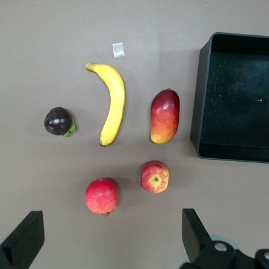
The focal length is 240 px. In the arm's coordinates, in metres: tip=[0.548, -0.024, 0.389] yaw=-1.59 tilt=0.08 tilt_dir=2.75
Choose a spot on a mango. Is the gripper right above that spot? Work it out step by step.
Mango: pixel (165, 115)
Where the gripper would land: (130, 124)
Error right in the picture ~ 0.075 m
Error up in the picture ~ 0.028 m
Picture right, in the arm's axes = (cos(yaw), sin(yaw)) = (cos(-1.59), sin(-1.59)) = (-0.019, -1.000)
Picture up, in the arm's axes = (-sin(yaw), cos(yaw)) = (1.000, -0.019)
Move = error right * picture right + error up * picture up = 0.075 * (-0.019, -1.000) + 0.028 * (1.000, -0.019) = (0.027, -0.076) m
New position = tip + move = (0.548, -0.024) + (0.027, -0.076) = (0.575, -0.100) m
Distance to move = sqrt(0.027**2 + (-0.076)**2) = 0.081 m
Lined up (within 0.02 m)? 0.081 >= 0.02, so no
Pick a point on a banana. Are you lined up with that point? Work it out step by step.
Banana: pixel (113, 102)
Where the gripper would land: (130, 124)
Error right in the picture ~ -0.034 m
Error up in the picture ~ 0.055 m
Picture right, in the arm's axes = (cos(yaw), sin(yaw)) = (cos(-1.59), sin(-1.59)) = (-0.019, -1.000)
Picture up, in the arm's axes = (-sin(yaw), cos(yaw)) = (1.000, -0.019)
Move = error right * picture right + error up * picture up = -0.034 * (-0.019, -1.000) + 0.055 * (1.000, -0.019) = (0.056, 0.033) m
New position = tip + move = (0.548, -0.024) + (0.056, 0.033) = (0.604, 0.009) m
Distance to move = sqrt(0.056**2 + 0.033**2) = 0.065 m
Lined up (within 0.02 m)? 0.065 >= 0.02, so no
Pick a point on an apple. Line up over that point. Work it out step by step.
Apple: pixel (155, 177)
Where the gripper would land: (130, 124)
Error right in the picture ~ 0.056 m
Error up in the picture ~ -0.106 m
Picture right, in the arm's axes = (cos(yaw), sin(yaw)) = (cos(-1.59), sin(-1.59)) = (-0.019, -1.000)
Picture up, in the arm's axes = (-sin(yaw), cos(yaw)) = (1.000, -0.019)
Move = error right * picture right + error up * picture up = 0.056 * (-0.019, -1.000) + (-0.106) * (1.000, -0.019) = (-0.107, -0.054) m
New position = tip + move = (0.548, -0.024) + (-0.107, -0.054) = (0.441, -0.078) m
Distance to move = sqrt((-0.107)**2 + (-0.054)**2) = 0.120 m
Lined up before moving (within 0.02 m)? 0.120 >= 0.02, so no
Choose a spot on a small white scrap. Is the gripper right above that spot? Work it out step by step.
Small white scrap: pixel (119, 50)
Where the gripper would land: (130, 124)
Error right in the picture ~ -0.020 m
Error up in the picture ~ 0.170 m
Picture right, in the arm's axes = (cos(yaw), sin(yaw)) = (cos(-1.59), sin(-1.59)) = (-0.019, -1.000)
Picture up, in the arm's axes = (-sin(yaw), cos(yaw)) = (1.000, -0.019)
Move = error right * picture right + error up * picture up = -0.020 * (-0.019, -1.000) + 0.170 * (1.000, -0.019) = (0.170, 0.017) m
New position = tip + move = (0.548, -0.024) + (0.170, 0.017) = (0.718, -0.007) m
Distance to move = sqrt(0.170**2 + 0.017**2) = 0.171 m
Lined up (within 0.02 m)? 0.171 >= 0.02, so no
